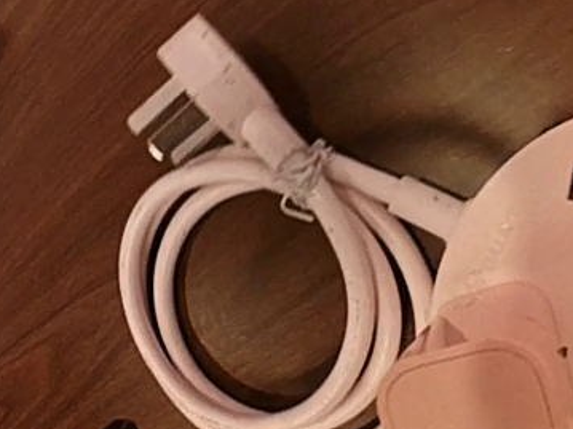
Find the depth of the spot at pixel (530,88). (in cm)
Its depth is about 12.9cm.

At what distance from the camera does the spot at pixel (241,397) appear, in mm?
It's about 176mm away.

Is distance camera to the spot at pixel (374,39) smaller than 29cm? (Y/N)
Y

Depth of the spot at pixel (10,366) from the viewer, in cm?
Roughly 23.8cm from the viewpoint.

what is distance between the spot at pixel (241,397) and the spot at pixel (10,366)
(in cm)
I get 13.6cm.

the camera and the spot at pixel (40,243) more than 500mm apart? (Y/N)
N

